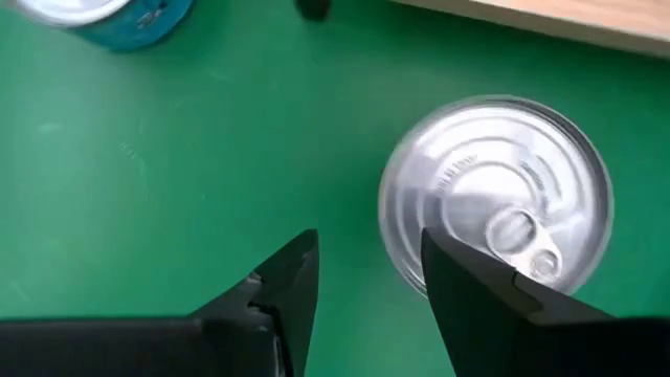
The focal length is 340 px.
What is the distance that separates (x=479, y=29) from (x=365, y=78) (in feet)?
0.19

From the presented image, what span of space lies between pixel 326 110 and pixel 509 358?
13.2 cm

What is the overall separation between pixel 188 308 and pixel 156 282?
0.02 metres

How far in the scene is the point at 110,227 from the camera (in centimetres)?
18.0

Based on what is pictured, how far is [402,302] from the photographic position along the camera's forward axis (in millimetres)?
170

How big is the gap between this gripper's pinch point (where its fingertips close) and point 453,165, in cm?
5.2

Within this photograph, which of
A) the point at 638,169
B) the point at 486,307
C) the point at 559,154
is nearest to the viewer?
the point at 486,307

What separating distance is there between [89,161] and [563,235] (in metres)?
0.23

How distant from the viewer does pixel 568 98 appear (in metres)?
0.16

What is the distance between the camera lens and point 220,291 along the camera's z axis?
0.581 feet

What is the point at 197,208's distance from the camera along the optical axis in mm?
176

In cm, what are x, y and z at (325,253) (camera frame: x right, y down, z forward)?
(-0.4, 3.3, 17.2)

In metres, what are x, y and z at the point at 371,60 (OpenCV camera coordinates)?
(0.018, -0.062, 0.164)

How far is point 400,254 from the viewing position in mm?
137

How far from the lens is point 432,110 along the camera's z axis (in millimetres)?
163

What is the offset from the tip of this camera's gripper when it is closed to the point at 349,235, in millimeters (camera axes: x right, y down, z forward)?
(-3, 5, 61)

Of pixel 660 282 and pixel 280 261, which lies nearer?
pixel 280 261

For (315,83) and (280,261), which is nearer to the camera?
(280,261)

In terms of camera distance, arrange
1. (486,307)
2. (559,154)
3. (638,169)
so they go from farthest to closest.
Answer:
(638,169) → (559,154) → (486,307)

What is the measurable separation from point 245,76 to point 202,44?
1.09 inches

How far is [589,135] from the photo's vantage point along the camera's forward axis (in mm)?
158

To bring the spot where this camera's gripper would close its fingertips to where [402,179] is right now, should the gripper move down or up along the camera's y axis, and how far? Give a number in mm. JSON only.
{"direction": "up", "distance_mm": 22}

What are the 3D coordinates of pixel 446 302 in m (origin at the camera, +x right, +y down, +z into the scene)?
(0.029, 0.029, 0.086)

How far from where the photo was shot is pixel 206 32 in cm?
17.0

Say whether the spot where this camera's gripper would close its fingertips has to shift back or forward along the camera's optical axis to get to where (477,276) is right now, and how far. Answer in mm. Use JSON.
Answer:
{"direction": "back", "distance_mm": 38}

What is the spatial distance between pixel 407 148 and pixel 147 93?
0.14 m

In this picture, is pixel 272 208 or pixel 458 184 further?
pixel 272 208
